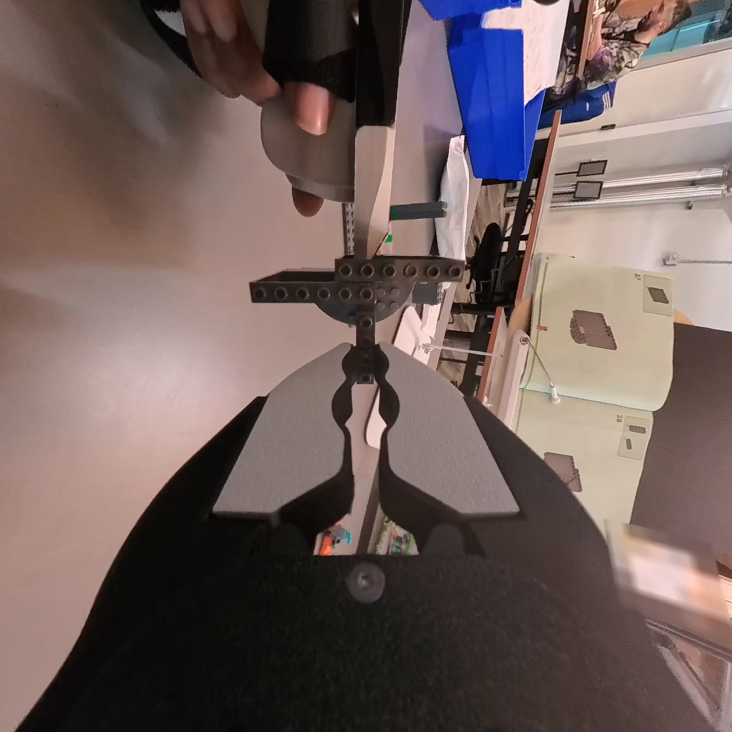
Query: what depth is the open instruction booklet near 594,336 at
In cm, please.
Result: ~40.1cm
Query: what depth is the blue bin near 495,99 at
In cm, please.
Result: ~48.5cm
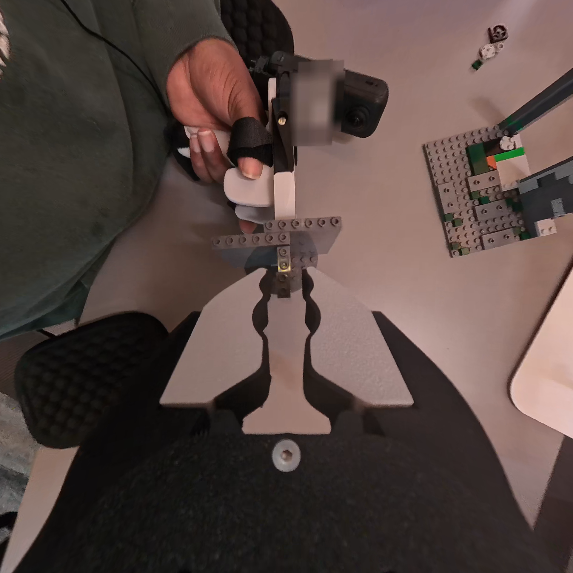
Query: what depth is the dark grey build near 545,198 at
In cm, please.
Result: ~23.3cm
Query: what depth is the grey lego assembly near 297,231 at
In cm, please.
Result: ~14.9cm
